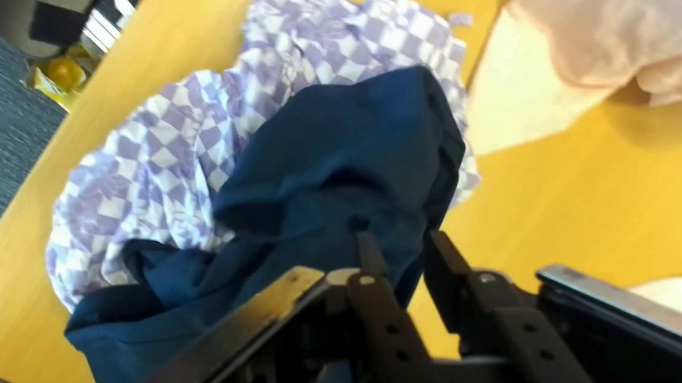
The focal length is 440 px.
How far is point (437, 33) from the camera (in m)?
0.316
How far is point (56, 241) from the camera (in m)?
0.312
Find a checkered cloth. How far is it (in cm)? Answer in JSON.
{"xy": [142, 174], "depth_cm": 30.7}
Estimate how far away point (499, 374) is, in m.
0.090
